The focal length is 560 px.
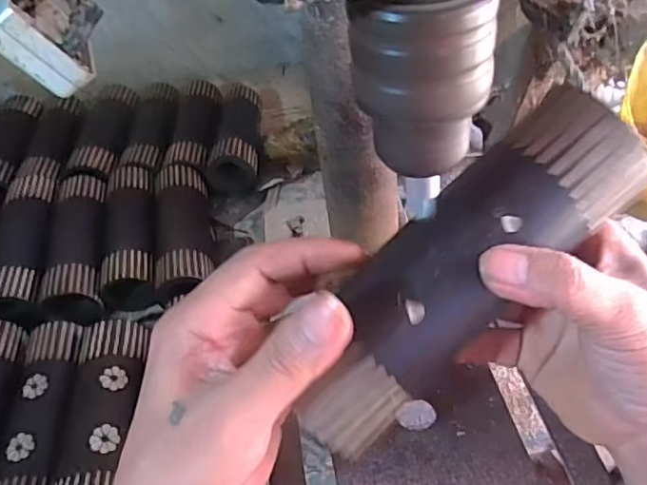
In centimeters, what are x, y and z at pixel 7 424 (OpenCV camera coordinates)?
(-24.8, 14.3, 46.3)

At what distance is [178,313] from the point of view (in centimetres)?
24.1

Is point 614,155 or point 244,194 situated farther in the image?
point 244,194

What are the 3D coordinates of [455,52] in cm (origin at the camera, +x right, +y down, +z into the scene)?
(3.6, -5.1, 15.0)

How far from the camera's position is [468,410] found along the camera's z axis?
29.8cm

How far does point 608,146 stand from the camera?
0.729ft

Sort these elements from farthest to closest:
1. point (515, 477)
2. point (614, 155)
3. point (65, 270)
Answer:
1. point (65, 270)
2. point (515, 477)
3. point (614, 155)

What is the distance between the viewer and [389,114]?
16.5 centimetres

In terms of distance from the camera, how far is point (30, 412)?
0.468 m

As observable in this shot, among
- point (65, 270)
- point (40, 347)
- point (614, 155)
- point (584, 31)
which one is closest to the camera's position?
point (614, 155)

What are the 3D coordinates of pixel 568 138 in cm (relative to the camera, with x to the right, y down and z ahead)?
(10.0, -4.2, 22.4)

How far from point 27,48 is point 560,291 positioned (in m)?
0.257

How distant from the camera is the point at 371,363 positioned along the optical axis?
0.739 feet

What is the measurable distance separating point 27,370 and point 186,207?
0.214 m

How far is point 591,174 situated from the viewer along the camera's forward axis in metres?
0.223

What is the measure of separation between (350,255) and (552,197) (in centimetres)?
8.8

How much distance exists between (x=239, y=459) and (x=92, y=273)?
416 millimetres

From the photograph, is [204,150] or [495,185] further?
[204,150]

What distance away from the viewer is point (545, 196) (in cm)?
22.6

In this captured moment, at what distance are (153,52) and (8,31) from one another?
658mm

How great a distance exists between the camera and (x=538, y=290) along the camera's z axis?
0.210m

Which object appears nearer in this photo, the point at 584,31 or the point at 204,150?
the point at 584,31

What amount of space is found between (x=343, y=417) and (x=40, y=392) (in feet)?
1.143
